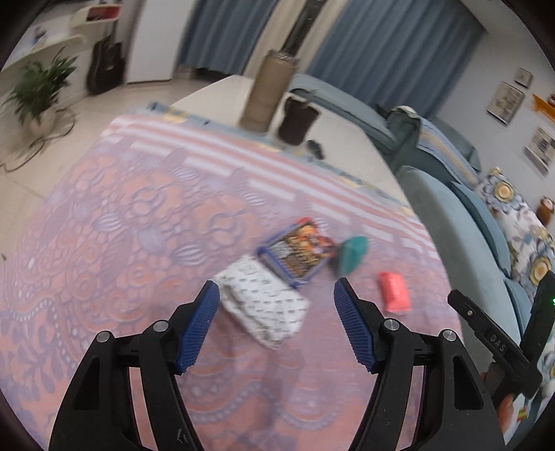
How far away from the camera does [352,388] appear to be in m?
0.163

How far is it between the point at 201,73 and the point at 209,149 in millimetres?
2145

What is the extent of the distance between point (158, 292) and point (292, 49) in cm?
226.7

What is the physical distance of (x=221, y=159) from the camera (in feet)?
1.019

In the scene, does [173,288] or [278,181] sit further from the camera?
[278,181]

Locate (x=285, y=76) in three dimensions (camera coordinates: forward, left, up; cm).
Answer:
(33.3, -1.5, 29.3)

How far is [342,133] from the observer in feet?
2.329

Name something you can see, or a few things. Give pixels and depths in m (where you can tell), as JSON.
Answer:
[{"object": "teal packet", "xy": [352, 253], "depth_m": 0.235}, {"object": "pink packet", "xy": [393, 291], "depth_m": 0.246}, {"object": "plant", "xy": [38, 90]}, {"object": "blue snack packet", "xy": [294, 253], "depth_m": 0.226}, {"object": "crumpled white dotted wrapper", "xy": [263, 300], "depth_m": 0.190}, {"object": "guitar", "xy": [105, 65]}]

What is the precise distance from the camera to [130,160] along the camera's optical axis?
0.235 meters

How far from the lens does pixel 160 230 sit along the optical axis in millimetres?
196

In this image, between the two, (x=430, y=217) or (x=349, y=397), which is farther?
(x=430, y=217)

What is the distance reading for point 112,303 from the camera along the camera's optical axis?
0.132 metres

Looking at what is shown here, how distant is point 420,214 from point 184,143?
96.1cm

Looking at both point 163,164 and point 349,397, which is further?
point 163,164

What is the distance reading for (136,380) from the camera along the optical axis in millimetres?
104

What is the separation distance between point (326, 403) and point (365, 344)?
0.145m

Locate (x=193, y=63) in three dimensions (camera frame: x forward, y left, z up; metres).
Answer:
(1.536, 0.852, 1.676)

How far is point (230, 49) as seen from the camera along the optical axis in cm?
145.4
